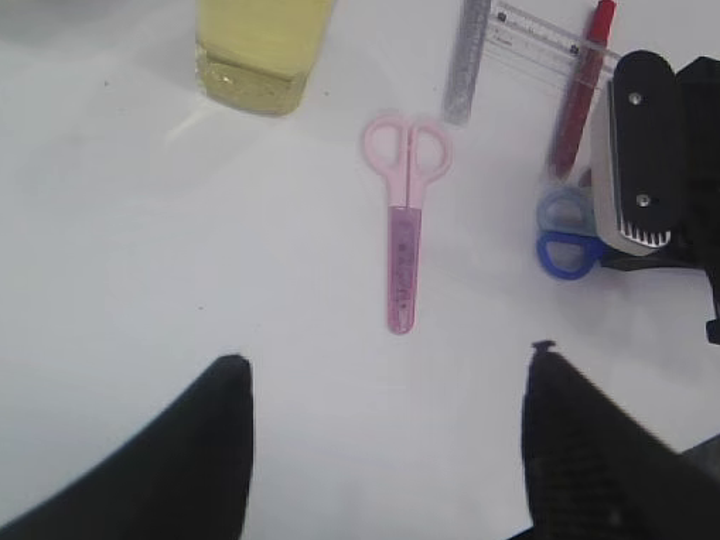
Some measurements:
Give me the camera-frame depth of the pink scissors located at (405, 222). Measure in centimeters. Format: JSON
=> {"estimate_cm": 38}
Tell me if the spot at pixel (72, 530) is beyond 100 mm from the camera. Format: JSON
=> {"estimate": false}
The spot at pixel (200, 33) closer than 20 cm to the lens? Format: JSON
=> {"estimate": false}
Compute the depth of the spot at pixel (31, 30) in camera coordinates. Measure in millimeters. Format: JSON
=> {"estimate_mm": 356}
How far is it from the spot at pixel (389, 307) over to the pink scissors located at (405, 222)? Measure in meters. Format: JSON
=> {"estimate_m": 0.05}
